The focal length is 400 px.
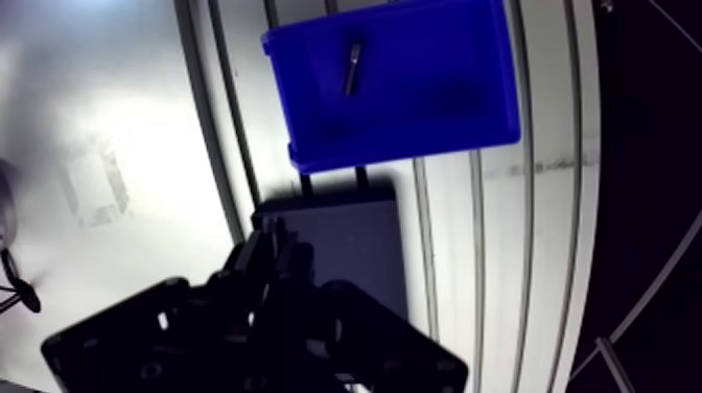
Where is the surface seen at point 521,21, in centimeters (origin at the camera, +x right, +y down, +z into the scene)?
(14.5, -15.5, 28.4)

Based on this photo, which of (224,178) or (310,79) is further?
(224,178)

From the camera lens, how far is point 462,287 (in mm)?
383

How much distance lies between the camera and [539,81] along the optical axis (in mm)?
299

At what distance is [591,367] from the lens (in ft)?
5.314

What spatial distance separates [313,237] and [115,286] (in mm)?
262

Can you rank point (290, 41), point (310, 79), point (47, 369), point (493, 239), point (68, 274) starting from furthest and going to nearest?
point (47, 369), point (68, 274), point (493, 239), point (310, 79), point (290, 41)

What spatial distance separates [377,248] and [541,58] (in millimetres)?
224

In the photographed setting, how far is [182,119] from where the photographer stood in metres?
0.330

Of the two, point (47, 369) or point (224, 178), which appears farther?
point (47, 369)

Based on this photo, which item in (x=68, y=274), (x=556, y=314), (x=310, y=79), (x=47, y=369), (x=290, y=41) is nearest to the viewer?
(x=290, y=41)

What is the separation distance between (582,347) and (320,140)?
1853 millimetres

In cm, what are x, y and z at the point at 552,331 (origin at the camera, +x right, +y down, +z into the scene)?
(23.2, 14.1, 39.4)

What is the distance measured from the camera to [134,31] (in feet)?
0.987

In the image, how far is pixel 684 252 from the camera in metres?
1.293

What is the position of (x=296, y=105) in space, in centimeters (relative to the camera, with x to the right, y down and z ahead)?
(-3.9, -7.9, 30.3)

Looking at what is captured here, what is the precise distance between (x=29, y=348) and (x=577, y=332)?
84.6 centimetres

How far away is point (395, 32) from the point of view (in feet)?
0.967

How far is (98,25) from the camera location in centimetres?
30.0

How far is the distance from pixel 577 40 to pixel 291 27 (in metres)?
0.239

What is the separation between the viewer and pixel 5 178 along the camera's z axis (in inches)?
14.89

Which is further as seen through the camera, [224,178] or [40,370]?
[40,370]

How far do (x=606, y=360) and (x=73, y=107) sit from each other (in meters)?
2.051
